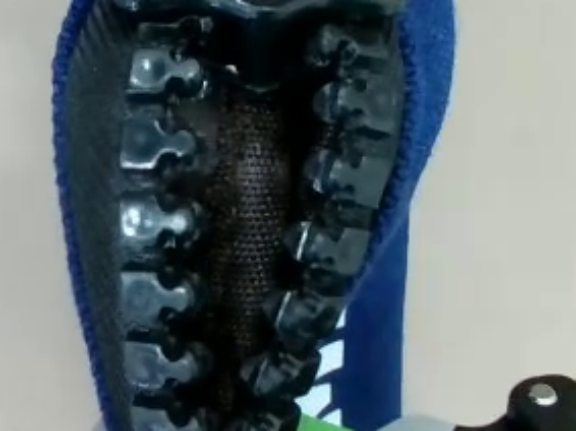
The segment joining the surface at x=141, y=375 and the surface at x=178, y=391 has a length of 5 mm.
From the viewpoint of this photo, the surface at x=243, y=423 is 85 mm away.
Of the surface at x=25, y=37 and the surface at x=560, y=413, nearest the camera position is the surface at x=560, y=413.
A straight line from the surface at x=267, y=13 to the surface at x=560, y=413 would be 81 mm long.
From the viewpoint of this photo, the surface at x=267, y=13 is 80 mm away.
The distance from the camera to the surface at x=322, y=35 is 81 mm.
